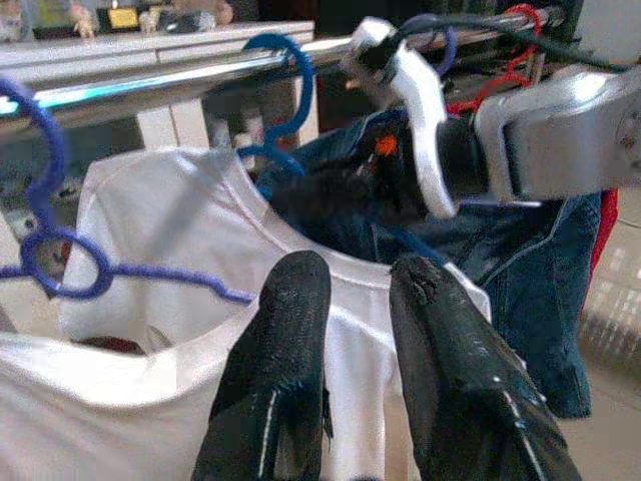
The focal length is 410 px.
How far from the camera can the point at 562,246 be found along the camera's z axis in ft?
1.448

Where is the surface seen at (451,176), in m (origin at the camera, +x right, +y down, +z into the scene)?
(0.072, -0.038, 0.228)

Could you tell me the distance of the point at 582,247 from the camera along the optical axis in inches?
17.03

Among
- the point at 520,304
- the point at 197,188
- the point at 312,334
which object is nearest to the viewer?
the point at 312,334

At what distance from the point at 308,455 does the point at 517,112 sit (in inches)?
7.76

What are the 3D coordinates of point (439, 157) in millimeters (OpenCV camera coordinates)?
(65, -48, 224)

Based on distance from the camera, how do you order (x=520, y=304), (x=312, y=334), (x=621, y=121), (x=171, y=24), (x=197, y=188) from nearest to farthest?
(x=312, y=334) → (x=621, y=121) → (x=197, y=188) → (x=520, y=304) → (x=171, y=24)

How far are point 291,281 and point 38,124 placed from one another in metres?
0.144

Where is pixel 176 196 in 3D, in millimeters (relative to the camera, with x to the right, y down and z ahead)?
(-108, -36, 303)

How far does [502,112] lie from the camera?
20.9 cm

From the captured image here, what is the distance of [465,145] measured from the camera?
222 millimetres

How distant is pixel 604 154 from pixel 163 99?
0.235 metres

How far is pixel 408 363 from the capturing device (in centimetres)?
8.0

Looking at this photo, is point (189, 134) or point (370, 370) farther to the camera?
point (189, 134)

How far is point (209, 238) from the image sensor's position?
302mm

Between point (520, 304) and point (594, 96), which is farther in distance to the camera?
point (520, 304)

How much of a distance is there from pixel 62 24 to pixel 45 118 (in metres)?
0.978

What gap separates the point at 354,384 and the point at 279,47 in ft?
0.725

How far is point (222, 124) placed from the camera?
3.156 feet

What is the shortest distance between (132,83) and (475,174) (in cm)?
19.4

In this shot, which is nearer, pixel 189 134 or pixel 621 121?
pixel 621 121

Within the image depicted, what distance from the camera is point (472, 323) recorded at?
68 millimetres

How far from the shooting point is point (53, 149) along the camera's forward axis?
16.0 cm
